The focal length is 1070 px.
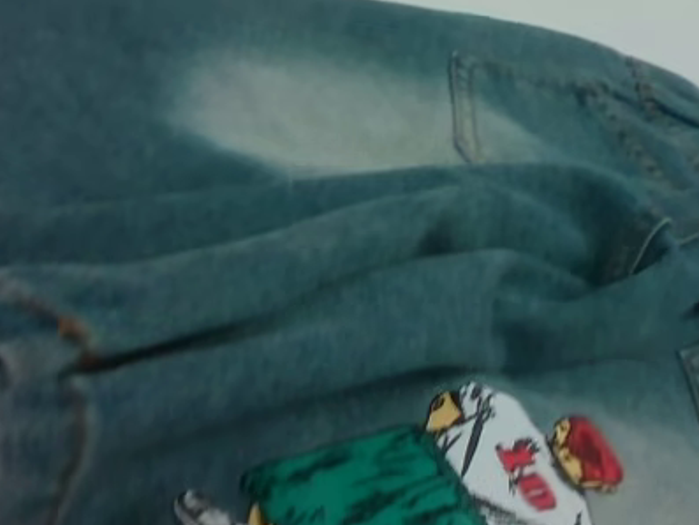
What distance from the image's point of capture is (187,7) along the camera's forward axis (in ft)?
1.25

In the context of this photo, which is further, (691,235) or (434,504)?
(691,235)

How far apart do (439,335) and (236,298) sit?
0.06 metres

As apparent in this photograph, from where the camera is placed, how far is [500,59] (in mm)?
479

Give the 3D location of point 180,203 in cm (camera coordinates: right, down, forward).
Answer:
(-4.4, -1.6, 28.2)

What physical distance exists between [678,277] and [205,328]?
0.20 m

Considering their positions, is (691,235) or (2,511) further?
(691,235)

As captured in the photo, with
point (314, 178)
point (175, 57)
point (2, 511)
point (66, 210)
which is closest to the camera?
point (2, 511)

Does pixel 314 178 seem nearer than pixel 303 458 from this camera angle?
No

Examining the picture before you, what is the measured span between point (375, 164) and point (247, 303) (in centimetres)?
15.2

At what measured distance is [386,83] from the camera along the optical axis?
0.42 m

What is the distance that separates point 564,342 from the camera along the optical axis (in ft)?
1.08

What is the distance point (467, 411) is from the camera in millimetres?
290

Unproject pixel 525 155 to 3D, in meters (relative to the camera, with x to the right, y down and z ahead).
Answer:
(0.070, -0.043, 0.425)

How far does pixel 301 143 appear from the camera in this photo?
36.3cm

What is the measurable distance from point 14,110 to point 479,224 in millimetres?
136

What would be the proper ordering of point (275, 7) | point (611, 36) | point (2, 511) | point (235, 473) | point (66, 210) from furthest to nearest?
1. point (611, 36)
2. point (275, 7)
3. point (66, 210)
4. point (235, 473)
5. point (2, 511)

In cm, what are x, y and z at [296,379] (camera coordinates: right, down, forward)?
(-1.1, 2.6, 23.6)

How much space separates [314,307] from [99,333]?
6.0 cm

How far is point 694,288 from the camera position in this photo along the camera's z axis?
38.8cm

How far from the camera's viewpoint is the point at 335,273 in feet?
0.86

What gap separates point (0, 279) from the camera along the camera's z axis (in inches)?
8.39

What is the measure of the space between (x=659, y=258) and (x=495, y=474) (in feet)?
0.38
